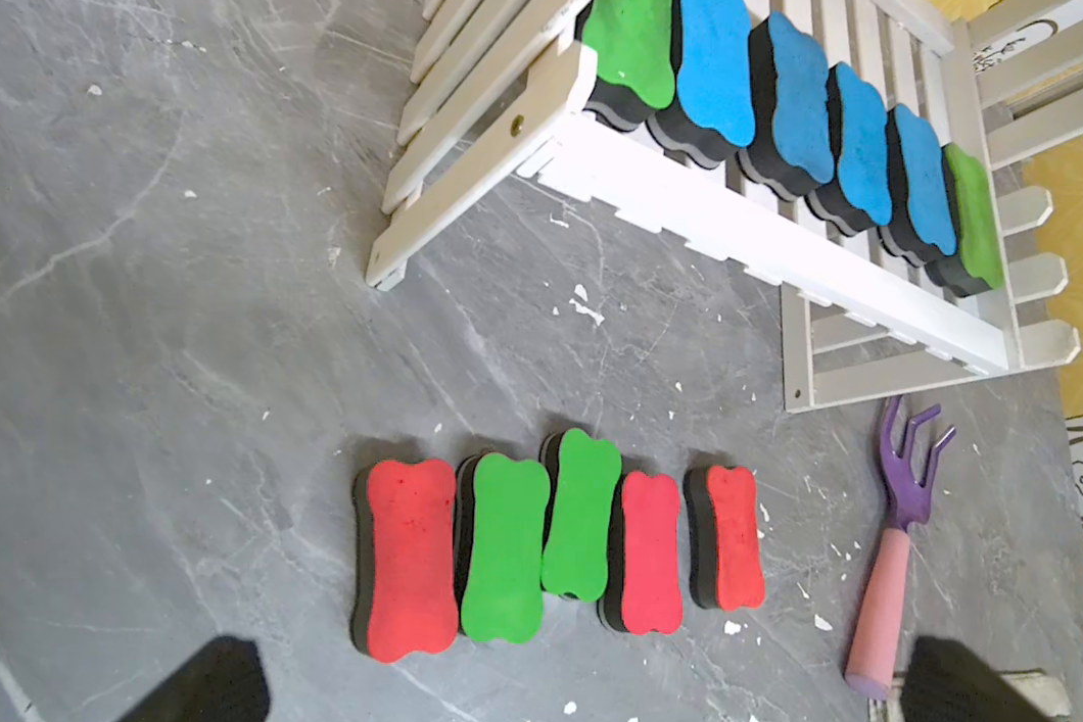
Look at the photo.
Question: Jaw opening for the red eraser near <409, 608>?
Answer: Approx. 3.8 centimeters

Question: Tell me the distance between the pink handle near <879, 625> and the red eraser near <409, 608>.
Answer: Approx. 31.1 centimeters

Question: Which is closer to the camera if you compare the pink handle and the red eraser near <409, 608>?
Answer: The red eraser

